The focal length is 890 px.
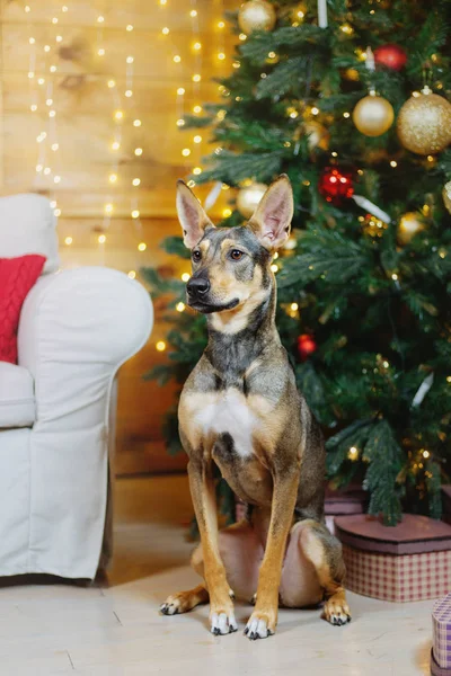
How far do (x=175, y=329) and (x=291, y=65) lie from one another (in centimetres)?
96

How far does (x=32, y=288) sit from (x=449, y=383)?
1.24 meters

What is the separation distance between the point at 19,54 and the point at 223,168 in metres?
1.35

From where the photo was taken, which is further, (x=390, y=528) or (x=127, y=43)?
(x=127, y=43)

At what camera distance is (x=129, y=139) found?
144 inches

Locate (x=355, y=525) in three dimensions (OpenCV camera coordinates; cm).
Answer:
(37, 53, 250)

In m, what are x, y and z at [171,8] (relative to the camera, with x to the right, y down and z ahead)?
(-0.22, -1.36, 3.68)

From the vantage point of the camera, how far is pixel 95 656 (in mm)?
1939

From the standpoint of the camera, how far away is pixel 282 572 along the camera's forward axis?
2213mm

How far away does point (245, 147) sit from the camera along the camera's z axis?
9.34 ft

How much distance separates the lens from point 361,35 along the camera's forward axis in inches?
107

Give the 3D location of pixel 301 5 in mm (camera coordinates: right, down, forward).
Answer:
(247, -1080, 2889)

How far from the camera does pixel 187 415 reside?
2.11m

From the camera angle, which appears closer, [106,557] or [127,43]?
[106,557]

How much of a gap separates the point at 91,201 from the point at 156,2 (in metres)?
0.86

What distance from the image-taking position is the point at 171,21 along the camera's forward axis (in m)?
3.68

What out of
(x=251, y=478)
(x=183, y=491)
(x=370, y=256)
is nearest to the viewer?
(x=251, y=478)

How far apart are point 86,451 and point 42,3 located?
6.58 ft

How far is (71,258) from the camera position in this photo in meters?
3.62

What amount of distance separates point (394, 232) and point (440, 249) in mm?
152

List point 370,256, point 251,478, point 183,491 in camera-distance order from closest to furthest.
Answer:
point 251,478, point 370,256, point 183,491

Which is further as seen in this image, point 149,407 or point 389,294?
point 149,407

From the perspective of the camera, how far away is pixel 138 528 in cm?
310
